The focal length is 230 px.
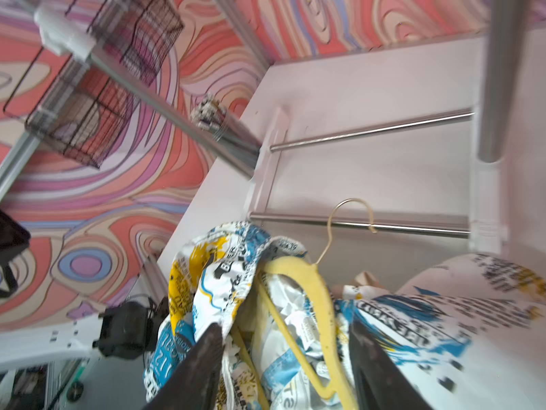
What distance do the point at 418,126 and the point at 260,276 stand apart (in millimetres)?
341

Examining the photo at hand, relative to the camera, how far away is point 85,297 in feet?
2.276

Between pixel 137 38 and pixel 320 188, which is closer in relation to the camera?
pixel 320 188

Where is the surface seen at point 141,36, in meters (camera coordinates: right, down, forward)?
(-0.327, -0.391, 0.586)

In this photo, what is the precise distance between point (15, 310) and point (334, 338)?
826 mm

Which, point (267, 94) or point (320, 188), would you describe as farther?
point (267, 94)

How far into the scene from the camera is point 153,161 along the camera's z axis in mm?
701

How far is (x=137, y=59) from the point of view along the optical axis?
59.2 cm

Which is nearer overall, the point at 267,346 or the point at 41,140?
the point at 267,346

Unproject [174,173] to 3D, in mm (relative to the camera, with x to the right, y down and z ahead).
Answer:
(-312, -93, 748)

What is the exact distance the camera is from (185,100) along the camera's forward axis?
70.3 centimetres

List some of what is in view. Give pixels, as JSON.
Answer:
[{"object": "yellow hanger", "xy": [306, 284]}]

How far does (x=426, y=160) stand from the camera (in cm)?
34.7

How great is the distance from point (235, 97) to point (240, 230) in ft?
1.927

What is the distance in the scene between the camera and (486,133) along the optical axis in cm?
22.7

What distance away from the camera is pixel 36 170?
55.7cm

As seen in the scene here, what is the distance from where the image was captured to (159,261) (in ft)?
2.367

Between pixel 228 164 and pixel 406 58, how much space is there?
16.07 inches
